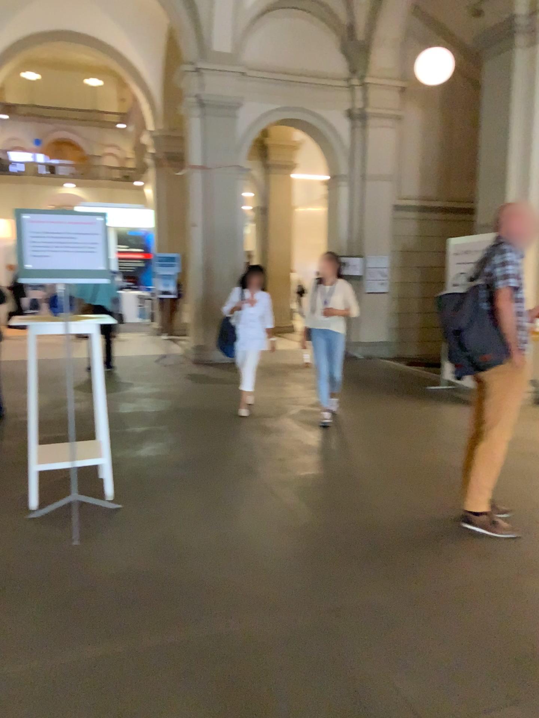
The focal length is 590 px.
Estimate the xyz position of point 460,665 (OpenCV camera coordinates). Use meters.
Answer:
(0.72, 1.16, 2.25)

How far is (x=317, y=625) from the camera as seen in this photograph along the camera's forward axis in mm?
2496

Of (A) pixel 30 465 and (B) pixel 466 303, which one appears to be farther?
(A) pixel 30 465

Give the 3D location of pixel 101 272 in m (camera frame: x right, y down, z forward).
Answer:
(-0.97, -0.48, 3.39)

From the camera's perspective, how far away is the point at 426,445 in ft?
16.4

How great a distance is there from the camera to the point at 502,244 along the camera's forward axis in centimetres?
337

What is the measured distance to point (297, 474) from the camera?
14.3ft

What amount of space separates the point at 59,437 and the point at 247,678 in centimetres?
285

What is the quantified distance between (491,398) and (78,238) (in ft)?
8.16

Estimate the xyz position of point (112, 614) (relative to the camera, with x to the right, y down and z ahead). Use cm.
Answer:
(-68, 111, 256)

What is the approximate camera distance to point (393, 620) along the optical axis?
8.32 feet

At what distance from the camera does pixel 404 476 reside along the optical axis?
4285mm

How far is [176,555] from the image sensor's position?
3.10 meters

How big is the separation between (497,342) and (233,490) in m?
1.95

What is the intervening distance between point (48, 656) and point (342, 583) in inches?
51.9

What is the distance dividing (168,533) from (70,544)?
53cm

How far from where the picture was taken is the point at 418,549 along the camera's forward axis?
3182 mm

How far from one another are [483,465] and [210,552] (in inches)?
64.0

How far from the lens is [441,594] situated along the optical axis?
2.74 metres
